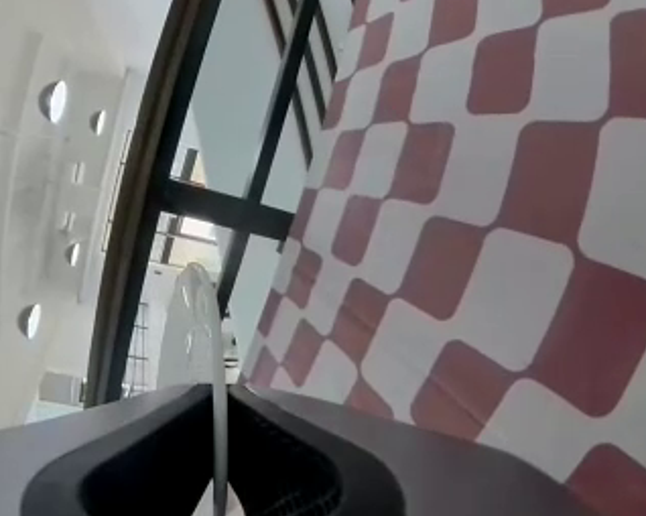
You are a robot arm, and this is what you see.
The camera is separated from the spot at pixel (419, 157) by 32 cm.
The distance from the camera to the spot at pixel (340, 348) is 36 cm.
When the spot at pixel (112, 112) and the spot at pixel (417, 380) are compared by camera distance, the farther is the spot at pixel (112, 112).
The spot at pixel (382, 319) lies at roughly 32 cm from the camera.
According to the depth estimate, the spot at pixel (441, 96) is 30 cm from the camera.
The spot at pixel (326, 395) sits 36 cm from the camera.
